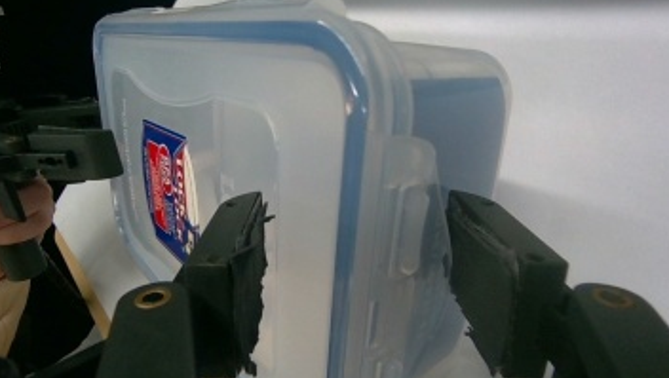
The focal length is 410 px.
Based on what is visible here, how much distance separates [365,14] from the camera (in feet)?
0.877

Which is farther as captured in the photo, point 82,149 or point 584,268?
point 82,149

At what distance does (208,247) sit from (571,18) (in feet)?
0.615

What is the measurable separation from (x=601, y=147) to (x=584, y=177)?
0.043 ft

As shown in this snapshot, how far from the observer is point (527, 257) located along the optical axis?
0.235 ft

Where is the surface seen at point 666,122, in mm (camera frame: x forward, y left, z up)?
(148, -116, 23)

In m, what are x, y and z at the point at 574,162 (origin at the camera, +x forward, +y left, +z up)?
(0.161, -0.092, 0.010)

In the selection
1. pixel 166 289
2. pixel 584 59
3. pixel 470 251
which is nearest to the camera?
pixel 166 289

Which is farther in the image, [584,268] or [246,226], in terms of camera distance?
[584,268]

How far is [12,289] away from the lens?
0.947ft

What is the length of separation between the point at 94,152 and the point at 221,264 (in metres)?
0.157

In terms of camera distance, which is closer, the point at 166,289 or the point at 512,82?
the point at 166,289

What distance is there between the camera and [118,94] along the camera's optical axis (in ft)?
0.736

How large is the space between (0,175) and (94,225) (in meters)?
0.216

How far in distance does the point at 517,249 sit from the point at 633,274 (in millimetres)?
93

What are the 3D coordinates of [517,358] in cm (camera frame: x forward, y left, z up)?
(7.3, -3.3, -3.0)

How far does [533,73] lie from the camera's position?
184 millimetres

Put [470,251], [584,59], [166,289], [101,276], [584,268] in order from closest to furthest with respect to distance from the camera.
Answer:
[166,289]
[470,251]
[584,268]
[584,59]
[101,276]

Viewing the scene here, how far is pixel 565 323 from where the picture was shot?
0.066 m

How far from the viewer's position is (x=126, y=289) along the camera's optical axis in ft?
1.033

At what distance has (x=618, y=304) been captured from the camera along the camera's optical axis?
6.4cm

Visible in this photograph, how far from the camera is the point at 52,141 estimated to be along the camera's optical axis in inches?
7.43

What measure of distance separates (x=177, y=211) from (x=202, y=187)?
0.036 meters
